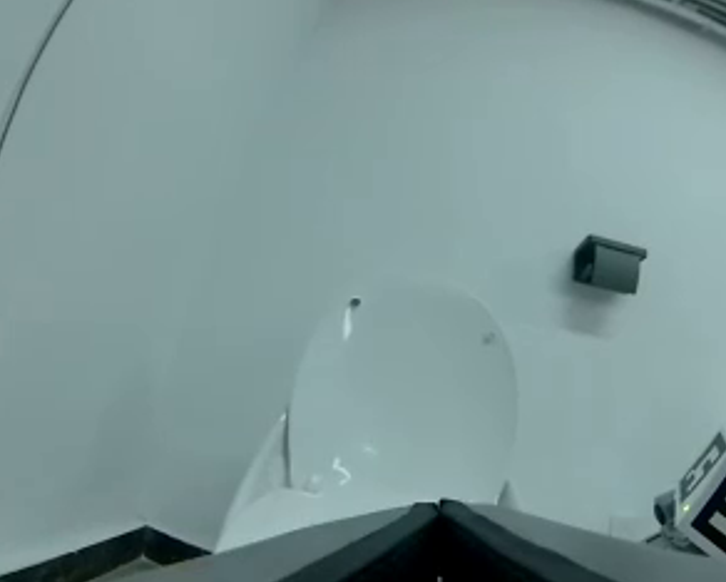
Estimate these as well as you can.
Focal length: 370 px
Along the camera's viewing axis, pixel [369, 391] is 58.9 cm out.
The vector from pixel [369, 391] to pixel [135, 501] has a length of 78.9 cm.
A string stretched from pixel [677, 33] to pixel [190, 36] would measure 196.2 cm.
